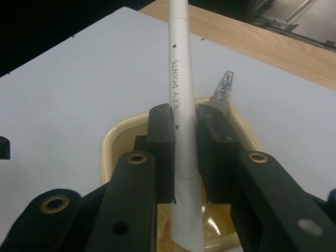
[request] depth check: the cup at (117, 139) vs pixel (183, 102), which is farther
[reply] the cup at (117, 139)
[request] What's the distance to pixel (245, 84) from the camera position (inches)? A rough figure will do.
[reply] 11 in
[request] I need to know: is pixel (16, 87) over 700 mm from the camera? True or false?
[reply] false
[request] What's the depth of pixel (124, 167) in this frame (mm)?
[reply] 69 mm
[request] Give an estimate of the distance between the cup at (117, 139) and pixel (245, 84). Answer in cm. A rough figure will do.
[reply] 21 cm
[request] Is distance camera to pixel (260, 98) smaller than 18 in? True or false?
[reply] true
